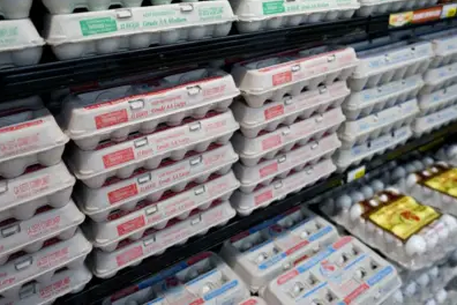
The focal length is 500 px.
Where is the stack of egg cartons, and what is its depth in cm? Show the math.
Pixel: (152, 162)
Edge pixels: (97, 275), (199, 69)
Size in the image = sqrt((199 - 97)**2 + (275 - 69)**2) = 230 px
Actual size ~ 35.6 cm
Distance from the camera = focal length * actual size / size in the image = 500 * 35.6 / 230 = 77.4 cm
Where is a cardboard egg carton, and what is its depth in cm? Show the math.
Pixel: (136, 28)
Edge pixels: (46, 39), (233, 16)
Size in the image = sqrt((233 - 46)**2 + (39 - 16)**2) = 188 px
Actual size ~ 25.8 cm
Distance from the camera = focal length * actual size / size in the image = 500 * 25.8 / 188 = 68.6 cm
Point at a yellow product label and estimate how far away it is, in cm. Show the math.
Pixel: (403, 217)
Edge pixels: (369, 218), (439, 215)
Size in the image = sqrt((439 - 369)**2 + (218 - 215)**2) = 70 px
Actual size ~ 14.4 cm
Distance from the camera = focal length * actual size / size in the image = 500 * 14.4 / 70 = 102.9 cm
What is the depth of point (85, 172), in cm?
71.8
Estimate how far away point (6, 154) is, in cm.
64.6
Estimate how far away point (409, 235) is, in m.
0.99
